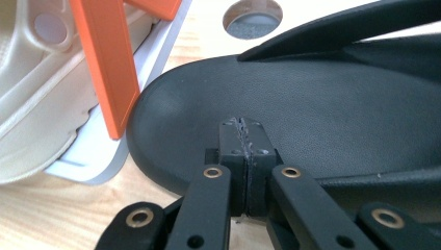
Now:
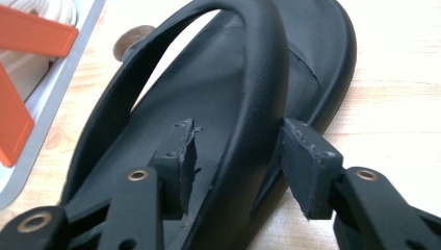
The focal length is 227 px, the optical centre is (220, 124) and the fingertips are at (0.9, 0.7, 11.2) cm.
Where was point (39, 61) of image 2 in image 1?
[143, 22]
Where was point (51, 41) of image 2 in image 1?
[162, 0]
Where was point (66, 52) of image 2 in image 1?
[173, 15]
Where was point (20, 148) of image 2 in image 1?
[127, 119]
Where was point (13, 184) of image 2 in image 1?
[116, 159]
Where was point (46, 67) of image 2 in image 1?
[148, 29]
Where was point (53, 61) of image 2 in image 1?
[155, 25]
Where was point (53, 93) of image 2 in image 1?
[161, 55]
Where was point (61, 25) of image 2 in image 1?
out of view
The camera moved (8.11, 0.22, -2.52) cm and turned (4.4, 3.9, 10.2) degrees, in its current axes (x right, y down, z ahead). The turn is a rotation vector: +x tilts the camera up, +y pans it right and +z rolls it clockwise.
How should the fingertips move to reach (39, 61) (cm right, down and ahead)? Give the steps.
Match in image 1: (143, 22)
Lens distortion: small
Corrected for the turn = (143, 22) rotated by (-4.4, -3.9, -10.2) degrees = (112, 56)
Disparity in x = 112 - 39 = 73 px
Pixels from centre = 112 - 220 = -108 px
Depth = (focal length · move right - pixels from centre · move ahead) / disparity = (227 · 8.11 - (-108) · (-2.52)) / 73 = (1840.97 - 272.16) / 73 = 1568.81 / 73 = 21.5 cm
Right of the camera ≈ -17.4 cm
Down from the camera ≈ -6.0 cm
From the fingertips = (right, down, depth) - fingertips = (-17.4, -6.0, 21.5) - (0.9, 0.7, 11.2) = (-18.3, -6.7, 10.3) cm
Between the fingers? no
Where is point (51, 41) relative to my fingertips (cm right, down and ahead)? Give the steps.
Match in image 1: (162, 0)
Lens distortion: small
Corrected for the turn = (162, 0) rotated by (-4.4, -3.9, -10.2) degrees = (128, 32)
Disparity in x = 128 - 51 = 77 px
Pixels from centre = 128 - 220 = -92 px
Depth = (focal length · move right - pixels from centre · move ahead) / disparity = (227 · 8.11 - (-92) · (-2.52)) / 77 = (1840.97 - 231.84) / 77 = 1609.13 / 77 = 20.9 cm
Right of the camera ≈ -15.7 cm
Down from the camera ≈ -7.8 cm
From the fingertips = (right, down, depth) - fingertips = (-15.7, -7.8, 20.9) - (0.9, 0.7, 11.2) = (-16.6, -8.5, 9.7) cm
Between the fingers? no
